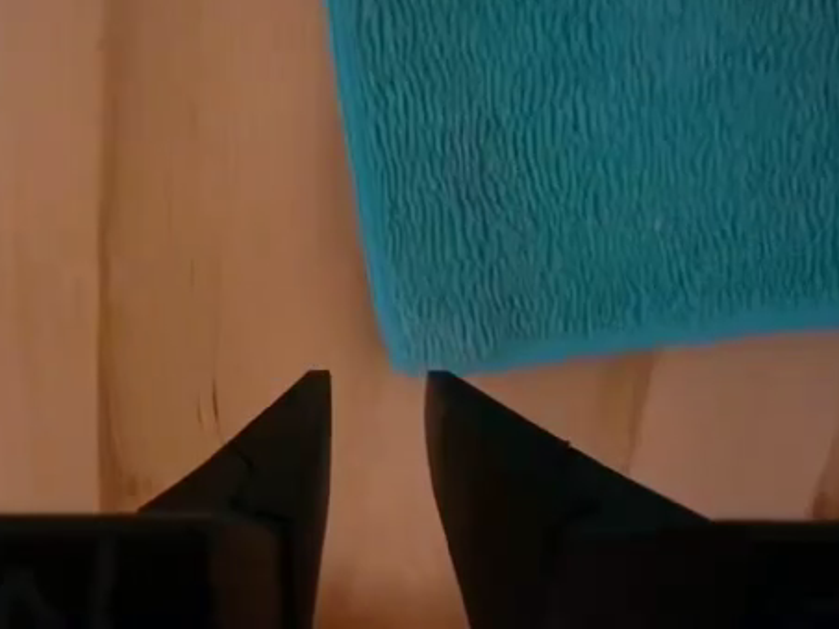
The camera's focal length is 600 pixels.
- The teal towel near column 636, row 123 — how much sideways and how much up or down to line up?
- 6 centimetres right, then 5 centimetres up
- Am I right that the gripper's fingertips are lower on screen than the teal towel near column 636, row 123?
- yes
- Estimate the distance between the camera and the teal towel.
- 13 centimetres
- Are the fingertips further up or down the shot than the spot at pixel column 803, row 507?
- up
